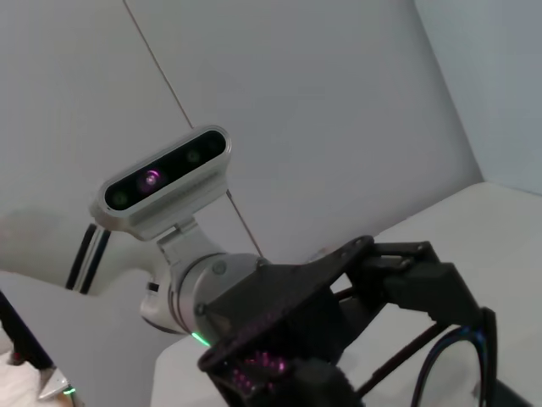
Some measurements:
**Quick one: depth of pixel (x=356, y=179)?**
Approx. 32.6 inches

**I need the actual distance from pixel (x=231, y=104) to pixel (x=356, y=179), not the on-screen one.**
Approx. 9.2 inches

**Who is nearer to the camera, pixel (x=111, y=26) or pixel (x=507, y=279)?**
Pixel (x=507, y=279)

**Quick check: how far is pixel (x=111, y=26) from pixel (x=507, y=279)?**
Approx. 23.5 inches

